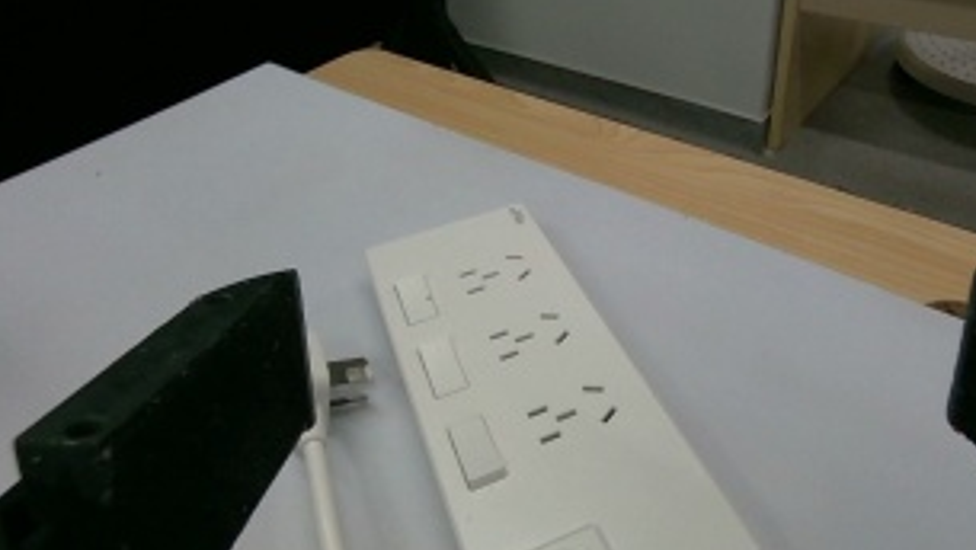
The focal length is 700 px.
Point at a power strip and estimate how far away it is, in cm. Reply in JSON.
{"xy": [606, 542], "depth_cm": 22.0}
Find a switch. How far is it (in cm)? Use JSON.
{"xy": [411, 289], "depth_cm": 31.7}
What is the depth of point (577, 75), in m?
1.742
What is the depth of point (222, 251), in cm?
39.3
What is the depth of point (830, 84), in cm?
168.3
